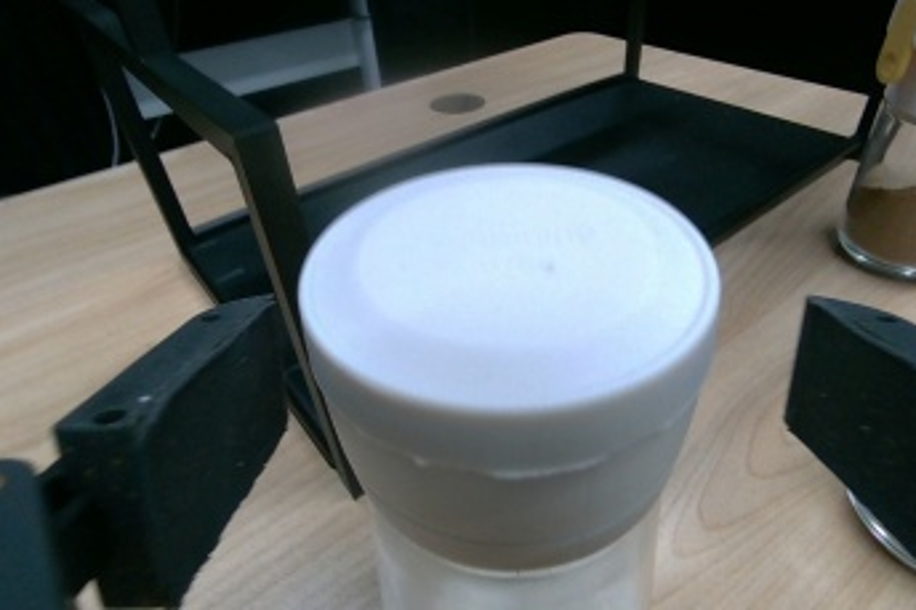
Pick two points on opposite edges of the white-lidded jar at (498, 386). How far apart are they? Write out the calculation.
Actual size ≈ 4.6 cm
Opposite edges: (318, 386), (701, 386)
Apparent size = 701 − 318 = 383 px
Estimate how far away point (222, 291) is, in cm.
28.5
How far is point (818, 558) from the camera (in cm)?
18.1
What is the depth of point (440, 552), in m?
0.081
